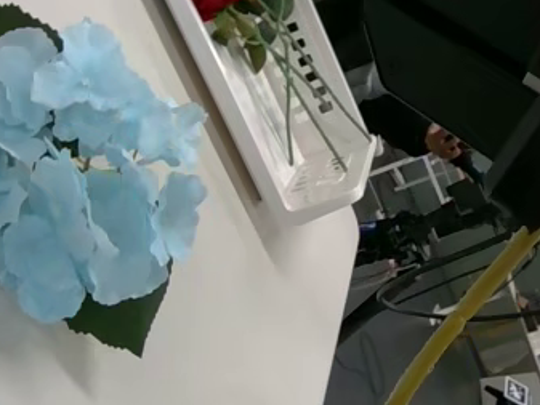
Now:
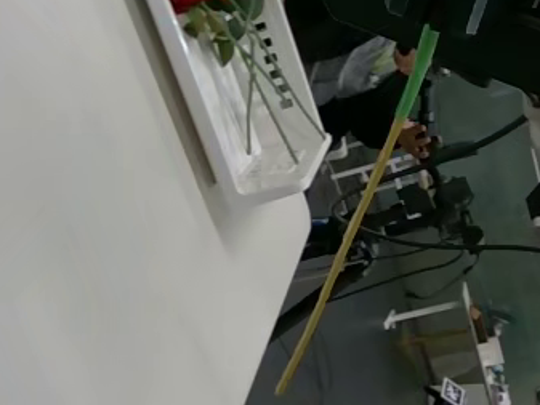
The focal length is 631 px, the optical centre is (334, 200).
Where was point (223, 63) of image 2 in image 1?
[256, 70]
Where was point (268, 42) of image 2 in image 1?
[301, 43]
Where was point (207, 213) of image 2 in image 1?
[255, 235]
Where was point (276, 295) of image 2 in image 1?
[334, 314]
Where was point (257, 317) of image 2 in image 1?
[317, 342]
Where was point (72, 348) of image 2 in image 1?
out of view
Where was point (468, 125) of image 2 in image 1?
hidden
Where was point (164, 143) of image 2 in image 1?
[203, 163]
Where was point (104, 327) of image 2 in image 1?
[159, 381]
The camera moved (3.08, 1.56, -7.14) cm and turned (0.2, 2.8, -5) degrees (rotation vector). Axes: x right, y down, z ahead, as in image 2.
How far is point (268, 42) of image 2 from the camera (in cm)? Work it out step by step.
In image 1: (301, 43)
Lens distortion: small
Corrected for the turn = (301, 43) rotated by (-0.2, -2.8, 5) degrees = (284, 41)
Shift in x = 284 - 268 = 16 px
Pixels from centre = 284 - 334 = -50 px
Depth = (focal length · move right - pixels from centre · move ahead) / shift = (631 · 3.08 - (-50) · (-7.14)) / 16 = (1943.48 - 357) / 16 = 1586.48 / 16 = 99.2 cm
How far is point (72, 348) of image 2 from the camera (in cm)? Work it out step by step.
In image 1: out of view, so can't triangulate
Depth by eye ≈ 47.8 cm
